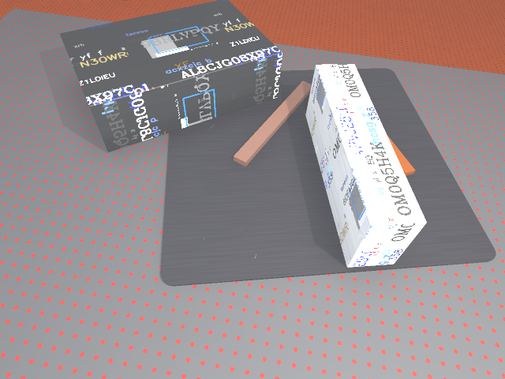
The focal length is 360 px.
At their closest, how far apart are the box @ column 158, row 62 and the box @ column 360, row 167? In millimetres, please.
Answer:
48 millimetres
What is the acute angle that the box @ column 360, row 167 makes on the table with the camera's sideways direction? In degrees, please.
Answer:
85 degrees
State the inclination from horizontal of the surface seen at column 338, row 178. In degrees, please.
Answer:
90 degrees
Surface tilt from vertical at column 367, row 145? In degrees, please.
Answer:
90 degrees
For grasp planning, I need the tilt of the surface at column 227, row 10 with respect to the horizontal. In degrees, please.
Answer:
0 degrees
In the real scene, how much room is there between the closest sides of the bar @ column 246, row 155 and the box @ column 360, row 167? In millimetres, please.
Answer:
16 millimetres
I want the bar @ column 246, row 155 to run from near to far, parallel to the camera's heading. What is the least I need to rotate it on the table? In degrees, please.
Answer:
29 degrees
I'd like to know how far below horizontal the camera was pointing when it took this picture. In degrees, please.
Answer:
52 degrees
